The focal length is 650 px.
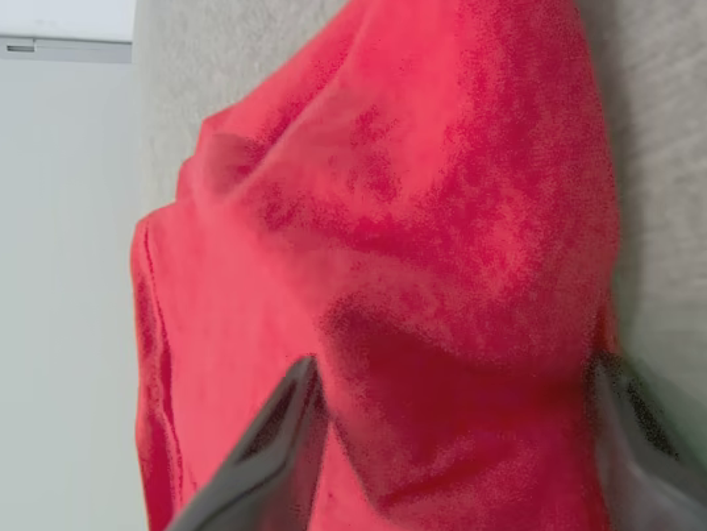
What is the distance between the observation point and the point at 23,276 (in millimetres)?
902

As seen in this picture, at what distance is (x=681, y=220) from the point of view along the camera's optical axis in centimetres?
8.5

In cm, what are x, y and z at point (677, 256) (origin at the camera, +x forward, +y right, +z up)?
(8.7, 4.6, 0.2)

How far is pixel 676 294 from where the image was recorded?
3.44 inches

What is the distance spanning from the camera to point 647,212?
9.0cm

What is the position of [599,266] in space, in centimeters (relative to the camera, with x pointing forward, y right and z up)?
(9.6, 3.8, 0.0)

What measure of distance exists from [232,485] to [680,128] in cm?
7.5

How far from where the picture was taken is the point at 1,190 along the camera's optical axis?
0.913 meters

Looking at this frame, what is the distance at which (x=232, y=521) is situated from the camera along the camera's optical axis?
0.075 meters

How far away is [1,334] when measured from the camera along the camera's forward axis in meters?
0.884

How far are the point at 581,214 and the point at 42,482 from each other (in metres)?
0.942

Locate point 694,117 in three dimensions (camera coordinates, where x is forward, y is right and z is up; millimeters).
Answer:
(82, 45, 20)

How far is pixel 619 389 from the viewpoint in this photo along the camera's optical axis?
9.1 cm

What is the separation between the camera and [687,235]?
8.4 cm
